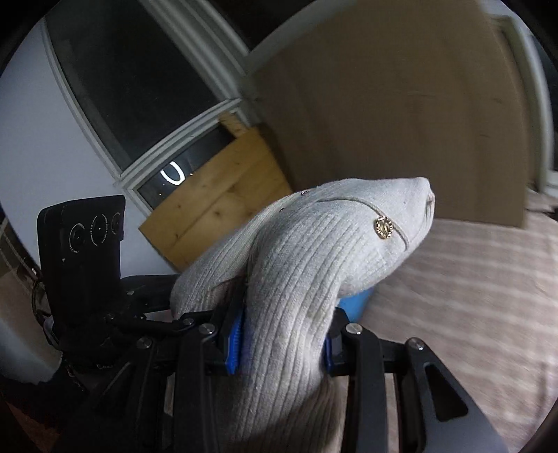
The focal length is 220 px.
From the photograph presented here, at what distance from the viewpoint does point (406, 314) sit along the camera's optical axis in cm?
23.8

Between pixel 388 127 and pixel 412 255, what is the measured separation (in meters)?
0.211

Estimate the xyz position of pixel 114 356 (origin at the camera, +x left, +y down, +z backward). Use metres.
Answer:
(0.082, 0.062, -0.069)

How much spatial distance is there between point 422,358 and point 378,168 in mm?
342

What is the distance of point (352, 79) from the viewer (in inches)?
10.54

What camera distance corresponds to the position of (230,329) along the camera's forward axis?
0.078 meters

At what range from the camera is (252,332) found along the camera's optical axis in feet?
0.262

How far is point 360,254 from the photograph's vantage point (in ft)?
0.315

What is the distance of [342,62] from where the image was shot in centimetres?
25.8

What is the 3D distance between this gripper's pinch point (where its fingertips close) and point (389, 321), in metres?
0.209

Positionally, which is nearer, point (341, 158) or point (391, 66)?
point (391, 66)

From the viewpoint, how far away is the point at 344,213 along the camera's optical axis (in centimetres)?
10.6

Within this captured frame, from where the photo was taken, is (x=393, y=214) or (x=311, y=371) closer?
(x=311, y=371)

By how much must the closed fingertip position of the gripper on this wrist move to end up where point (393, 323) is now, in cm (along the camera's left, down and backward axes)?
(-15.3, 8.7, -11.2)

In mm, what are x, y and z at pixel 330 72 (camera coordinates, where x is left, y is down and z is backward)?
(-86, -274, -284)

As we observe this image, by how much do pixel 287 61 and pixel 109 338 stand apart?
0.474 meters

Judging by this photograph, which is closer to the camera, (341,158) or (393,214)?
(393,214)

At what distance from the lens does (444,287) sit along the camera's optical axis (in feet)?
0.748

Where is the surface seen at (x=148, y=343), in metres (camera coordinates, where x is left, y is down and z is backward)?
(0.052, 0.044, -0.065)

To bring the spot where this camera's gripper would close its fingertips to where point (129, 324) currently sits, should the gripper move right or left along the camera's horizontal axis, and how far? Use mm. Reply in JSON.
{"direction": "left", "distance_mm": 79}

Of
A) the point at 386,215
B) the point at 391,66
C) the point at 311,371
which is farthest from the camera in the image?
the point at 391,66

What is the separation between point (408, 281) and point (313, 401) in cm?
27.3

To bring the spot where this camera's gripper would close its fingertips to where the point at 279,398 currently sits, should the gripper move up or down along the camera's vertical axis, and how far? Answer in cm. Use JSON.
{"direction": "down", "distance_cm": 3.0}

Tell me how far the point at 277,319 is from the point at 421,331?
0.242 m

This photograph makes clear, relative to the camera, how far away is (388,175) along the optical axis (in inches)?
12.91

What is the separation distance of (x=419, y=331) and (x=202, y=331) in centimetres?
26.4

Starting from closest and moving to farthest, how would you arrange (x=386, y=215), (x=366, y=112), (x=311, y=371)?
(x=311, y=371), (x=386, y=215), (x=366, y=112)
